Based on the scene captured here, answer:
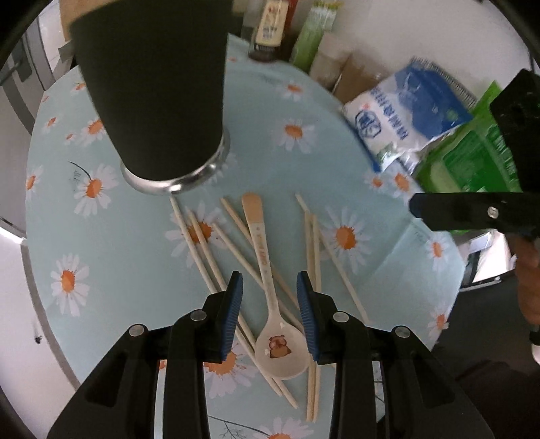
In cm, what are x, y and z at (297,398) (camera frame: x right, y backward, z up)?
(2.2, -13.2, -14.8)

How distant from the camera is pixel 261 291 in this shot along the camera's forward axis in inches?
6.31

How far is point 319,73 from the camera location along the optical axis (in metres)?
0.253

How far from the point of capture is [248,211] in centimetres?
17.4

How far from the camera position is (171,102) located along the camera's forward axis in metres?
0.098

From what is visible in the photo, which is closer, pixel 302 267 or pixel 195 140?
pixel 195 140

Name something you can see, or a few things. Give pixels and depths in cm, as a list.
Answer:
- wooden spoon (270, 304): 15.3 cm
- black holder cup (152, 84): 7.9 cm
- daisy tablecloth (101, 270): 13.4 cm

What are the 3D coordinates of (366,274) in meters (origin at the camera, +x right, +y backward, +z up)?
(0.092, -0.183, -0.047)

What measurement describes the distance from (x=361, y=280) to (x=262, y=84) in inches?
11.10

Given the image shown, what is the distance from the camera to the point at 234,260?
0.164 metres

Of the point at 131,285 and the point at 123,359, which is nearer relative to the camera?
the point at 123,359

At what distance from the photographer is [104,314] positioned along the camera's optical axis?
0.402ft

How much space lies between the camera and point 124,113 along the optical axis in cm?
9.0

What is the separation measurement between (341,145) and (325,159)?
0.132 ft

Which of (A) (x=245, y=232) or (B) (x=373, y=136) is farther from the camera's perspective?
(B) (x=373, y=136)

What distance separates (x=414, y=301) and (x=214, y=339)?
0.220 metres

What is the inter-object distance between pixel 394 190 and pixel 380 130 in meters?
0.080

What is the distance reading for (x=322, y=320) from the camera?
3.05 inches
